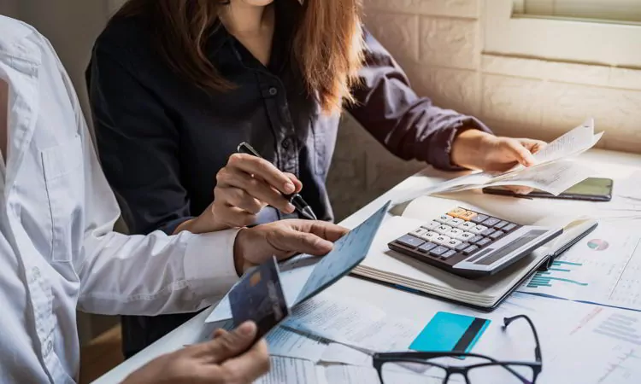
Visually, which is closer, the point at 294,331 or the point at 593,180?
the point at 294,331

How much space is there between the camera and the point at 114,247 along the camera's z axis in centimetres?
104

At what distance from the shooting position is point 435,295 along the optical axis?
0.92 metres

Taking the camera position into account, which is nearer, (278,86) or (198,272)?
(198,272)

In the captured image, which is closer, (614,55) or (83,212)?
(83,212)

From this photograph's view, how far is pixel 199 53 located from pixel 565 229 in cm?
61

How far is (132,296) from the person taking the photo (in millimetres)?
1011

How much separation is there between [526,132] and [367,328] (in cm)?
77

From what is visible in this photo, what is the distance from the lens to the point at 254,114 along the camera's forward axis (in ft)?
4.18

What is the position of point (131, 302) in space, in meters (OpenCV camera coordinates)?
(-0.25, 0.15, 1.01)

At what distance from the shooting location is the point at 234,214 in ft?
3.43

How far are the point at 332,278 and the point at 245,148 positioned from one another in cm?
49

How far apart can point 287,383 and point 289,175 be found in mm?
325

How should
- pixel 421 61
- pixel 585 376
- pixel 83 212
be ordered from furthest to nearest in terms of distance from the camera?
pixel 421 61 > pixel 83 212 > pixel 585 376

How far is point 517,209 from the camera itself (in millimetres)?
1159

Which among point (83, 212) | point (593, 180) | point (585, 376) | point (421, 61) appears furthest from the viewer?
point (421, 61)

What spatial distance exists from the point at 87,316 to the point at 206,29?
96 cm

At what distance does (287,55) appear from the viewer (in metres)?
1.34

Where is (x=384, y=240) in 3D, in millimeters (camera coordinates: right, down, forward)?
(88, 67, 1059)

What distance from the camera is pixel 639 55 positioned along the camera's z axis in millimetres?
1349

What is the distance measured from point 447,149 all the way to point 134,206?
54cm

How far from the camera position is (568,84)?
143 cm

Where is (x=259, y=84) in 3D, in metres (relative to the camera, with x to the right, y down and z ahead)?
(-0.10, -0.18, 1.27)
